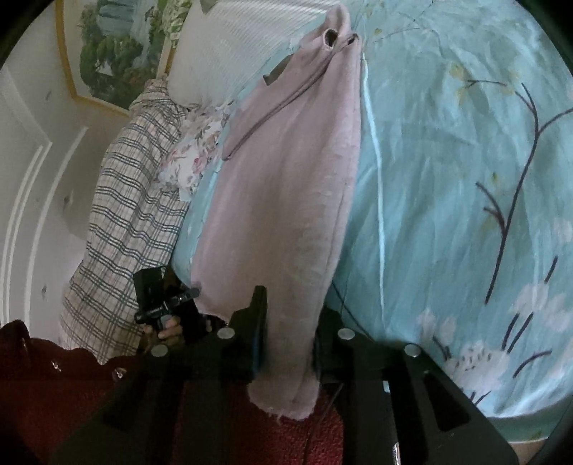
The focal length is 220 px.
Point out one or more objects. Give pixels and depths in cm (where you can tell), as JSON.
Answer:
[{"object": "plaid cloth", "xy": [125, 215], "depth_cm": 66.4}, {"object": "garment", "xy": [287, 179]}, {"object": "white pillow", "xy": [229, 50]}]

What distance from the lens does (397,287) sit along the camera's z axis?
0.082 metres

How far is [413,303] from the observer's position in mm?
74

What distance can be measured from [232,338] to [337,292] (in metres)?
0.059

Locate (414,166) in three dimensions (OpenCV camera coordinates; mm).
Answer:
(63, -35, 89)

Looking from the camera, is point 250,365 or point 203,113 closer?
point 250,365

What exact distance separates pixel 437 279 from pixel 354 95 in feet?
0.457

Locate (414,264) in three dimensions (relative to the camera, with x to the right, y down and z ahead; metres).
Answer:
(0.053, 0.010, 0.078)

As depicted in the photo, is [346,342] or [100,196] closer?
[346,342]

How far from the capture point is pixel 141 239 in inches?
27.10

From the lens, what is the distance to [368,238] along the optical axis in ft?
0.335

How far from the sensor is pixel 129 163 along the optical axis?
693mm

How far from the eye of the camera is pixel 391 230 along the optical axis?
0.092 metres

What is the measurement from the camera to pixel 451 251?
66 mm

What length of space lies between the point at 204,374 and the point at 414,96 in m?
0.172

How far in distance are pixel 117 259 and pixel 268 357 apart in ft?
2.479

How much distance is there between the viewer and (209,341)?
0.075m
